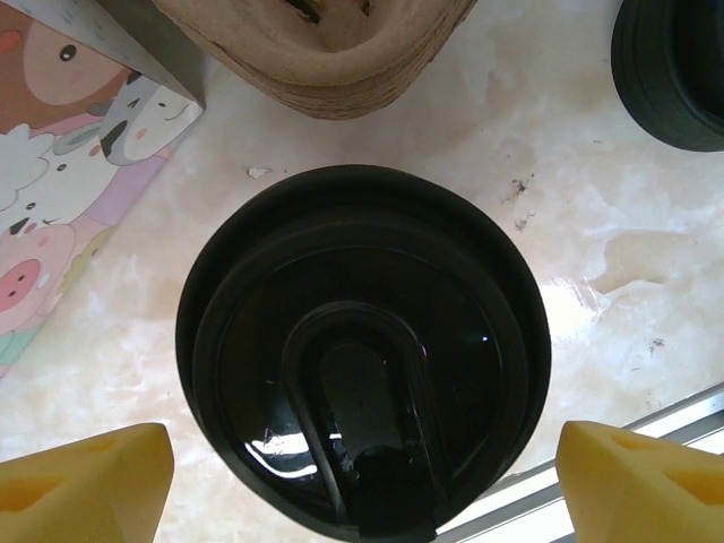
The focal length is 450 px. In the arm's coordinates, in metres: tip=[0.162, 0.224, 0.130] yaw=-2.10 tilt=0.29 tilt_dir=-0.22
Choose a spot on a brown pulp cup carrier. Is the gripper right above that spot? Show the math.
Brown pulp cup carrier: at (335, 59)
Spot straight below the gripper: (369, 416)
Offset right in the image: about -0.011 m
Offset up in the image: about 0.088 m
Image right, in the arm's axes = (cos(yaw), sin(yaw)) = (cos(-2.10), sin(-2.10)) = (-0.505, -0.863)
Image up, in the arm's axes = (-sin(yaw), cos(yaw)) = (0.863, -0.505)
Move = offset right * image right + offset up * image up = -0.011 * (-0.505, -0.863) + 0.088 * (0.863, -0.505) = (0.081, -0.035) m
Goal = tip + move = (0.162, 0.224) + (0.081, -0.035) = (0.243, 0.189) m
Length of the move = sqrt(0.081^2 + (-0.035)^2) = 0.088 m
Lined up (within 0.02 m)? 0.088 >= 0.02, so no
